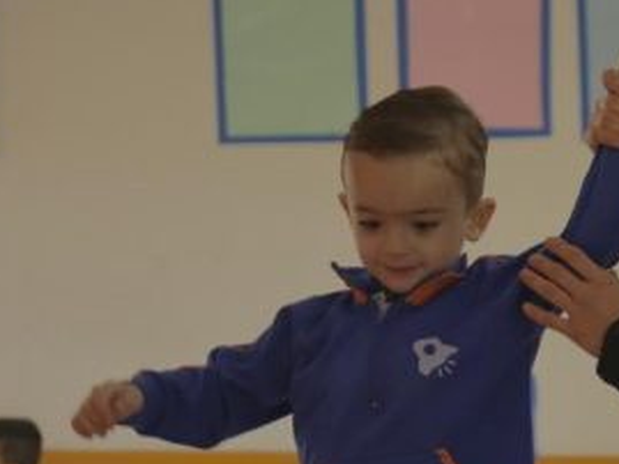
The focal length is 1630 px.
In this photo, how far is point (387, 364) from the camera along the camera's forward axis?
75.9 inches

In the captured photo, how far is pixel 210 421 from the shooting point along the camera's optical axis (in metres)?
2.07

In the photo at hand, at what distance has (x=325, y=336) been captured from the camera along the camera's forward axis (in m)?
2.02

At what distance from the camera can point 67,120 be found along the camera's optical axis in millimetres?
6001

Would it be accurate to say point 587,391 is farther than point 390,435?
Yes

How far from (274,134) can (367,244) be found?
3.90 metres

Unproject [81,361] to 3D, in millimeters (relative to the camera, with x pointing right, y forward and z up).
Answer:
(-790, 6042, -462)

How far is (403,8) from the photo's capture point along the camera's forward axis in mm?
5666

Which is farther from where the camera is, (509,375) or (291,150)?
(291,150)

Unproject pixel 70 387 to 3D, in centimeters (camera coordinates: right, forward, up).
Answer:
(-83, 605, -55)

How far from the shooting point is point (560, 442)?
18.7 ft

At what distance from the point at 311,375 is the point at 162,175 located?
13.1 ft

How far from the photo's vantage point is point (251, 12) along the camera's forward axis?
5.80 meters

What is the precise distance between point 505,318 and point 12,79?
4335mm

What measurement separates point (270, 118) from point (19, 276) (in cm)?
106

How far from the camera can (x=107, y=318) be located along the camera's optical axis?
6.02 m

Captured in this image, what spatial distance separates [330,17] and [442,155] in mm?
3860

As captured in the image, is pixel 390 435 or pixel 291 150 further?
pixel 291 150

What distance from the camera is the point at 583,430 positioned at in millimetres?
5684

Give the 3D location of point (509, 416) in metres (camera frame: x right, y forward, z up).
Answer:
(0.24, 1.94, -0.22)

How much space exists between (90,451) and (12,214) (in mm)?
883
